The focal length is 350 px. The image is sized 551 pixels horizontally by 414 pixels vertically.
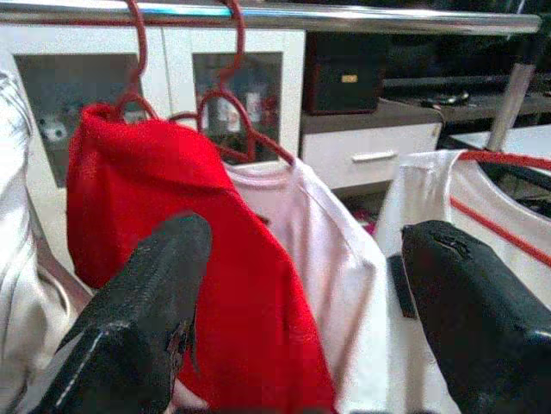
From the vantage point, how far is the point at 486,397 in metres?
0.065

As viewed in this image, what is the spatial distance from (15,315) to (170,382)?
19.9 centimetres

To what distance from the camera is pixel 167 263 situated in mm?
72

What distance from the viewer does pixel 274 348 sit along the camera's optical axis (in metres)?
0.290

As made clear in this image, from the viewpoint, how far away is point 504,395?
6.2 centimetres

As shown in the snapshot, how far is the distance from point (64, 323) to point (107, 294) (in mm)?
186

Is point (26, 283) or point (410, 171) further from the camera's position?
point (410, 171)

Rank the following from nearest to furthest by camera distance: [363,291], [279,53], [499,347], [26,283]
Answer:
[499,347] → [26,283] → [363,291] → [279,53]

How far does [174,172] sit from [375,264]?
7.00 inches

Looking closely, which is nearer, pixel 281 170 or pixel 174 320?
pixel 174 320

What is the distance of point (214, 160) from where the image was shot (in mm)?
280

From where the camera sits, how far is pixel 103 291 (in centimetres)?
6.6

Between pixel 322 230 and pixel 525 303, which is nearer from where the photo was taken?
pixel 525 303

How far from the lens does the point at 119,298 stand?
63mm

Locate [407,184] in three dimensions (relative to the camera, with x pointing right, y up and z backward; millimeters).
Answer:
(138, 24, -373)

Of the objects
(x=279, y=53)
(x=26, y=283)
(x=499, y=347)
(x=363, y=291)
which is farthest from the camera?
(x=279, y=53)

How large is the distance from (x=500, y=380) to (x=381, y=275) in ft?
0.740

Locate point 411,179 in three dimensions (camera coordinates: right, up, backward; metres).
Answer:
(0.141, 0.029, -0.370)

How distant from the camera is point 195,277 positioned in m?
0.087

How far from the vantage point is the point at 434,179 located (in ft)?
1.136

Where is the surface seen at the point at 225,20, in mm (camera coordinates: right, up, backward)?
(-47, 166, -311)

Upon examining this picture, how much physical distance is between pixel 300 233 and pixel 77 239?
0.251m
